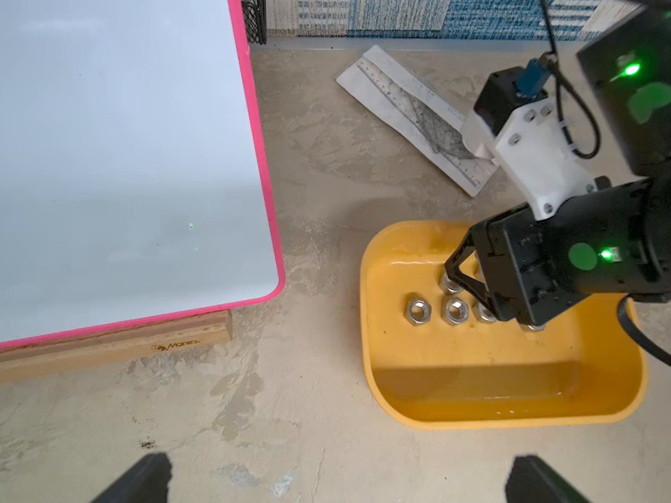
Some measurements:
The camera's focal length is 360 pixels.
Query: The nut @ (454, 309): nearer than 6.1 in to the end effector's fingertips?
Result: no
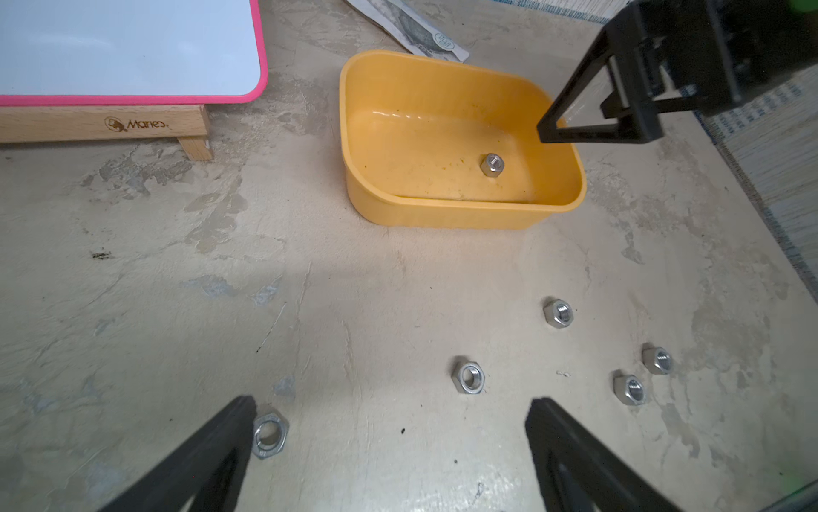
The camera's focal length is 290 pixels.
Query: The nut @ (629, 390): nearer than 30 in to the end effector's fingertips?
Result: yes
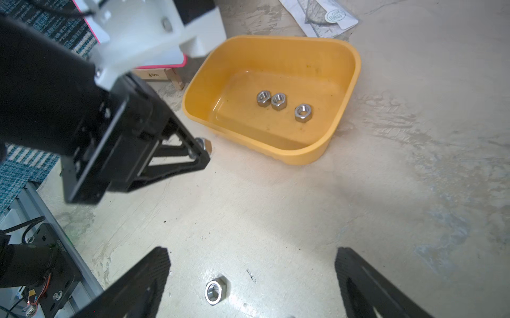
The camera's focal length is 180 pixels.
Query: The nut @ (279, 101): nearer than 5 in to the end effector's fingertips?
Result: no
